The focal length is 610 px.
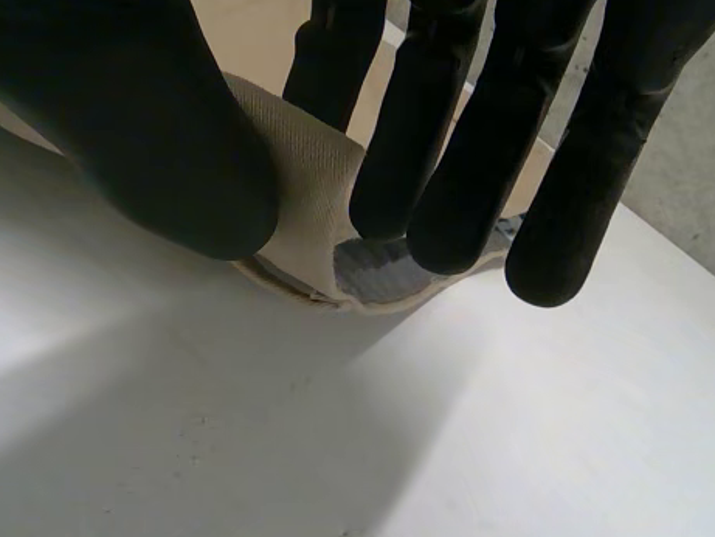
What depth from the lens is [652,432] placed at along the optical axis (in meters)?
0.279

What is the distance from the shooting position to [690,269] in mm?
565

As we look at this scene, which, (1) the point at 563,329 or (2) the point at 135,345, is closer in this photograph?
(2) the point at 135,345

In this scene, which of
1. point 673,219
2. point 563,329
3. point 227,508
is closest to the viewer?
point 227,508

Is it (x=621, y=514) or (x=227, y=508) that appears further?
(x=621, y=514)

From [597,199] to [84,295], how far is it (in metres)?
0.136

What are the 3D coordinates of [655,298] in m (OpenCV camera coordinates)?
(0.212, 0.022, 0.433)

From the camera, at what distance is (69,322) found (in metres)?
0.163

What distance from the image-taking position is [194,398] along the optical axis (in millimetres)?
164

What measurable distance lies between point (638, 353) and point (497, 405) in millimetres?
151

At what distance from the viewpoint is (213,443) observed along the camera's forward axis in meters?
0.157

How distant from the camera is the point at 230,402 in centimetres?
16.9

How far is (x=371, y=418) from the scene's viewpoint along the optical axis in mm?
192

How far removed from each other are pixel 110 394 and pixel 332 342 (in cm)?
7.9

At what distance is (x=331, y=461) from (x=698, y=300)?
16.95 inches

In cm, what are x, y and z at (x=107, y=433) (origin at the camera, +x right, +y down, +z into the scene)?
(-6.0, 4.0, 14.5)

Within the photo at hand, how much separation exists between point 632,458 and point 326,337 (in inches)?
5.69

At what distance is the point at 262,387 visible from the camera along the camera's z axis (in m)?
0.179

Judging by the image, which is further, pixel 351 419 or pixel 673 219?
pixel 673 219

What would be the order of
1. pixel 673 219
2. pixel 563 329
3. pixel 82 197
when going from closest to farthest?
pixel 82 197
pixel 563 329
pixel 673 219

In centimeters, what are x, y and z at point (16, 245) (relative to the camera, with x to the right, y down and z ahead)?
(-9.7, -0.6, 17.2)

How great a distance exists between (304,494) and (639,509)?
14.5 cm

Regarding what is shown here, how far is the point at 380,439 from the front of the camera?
0.187 meters
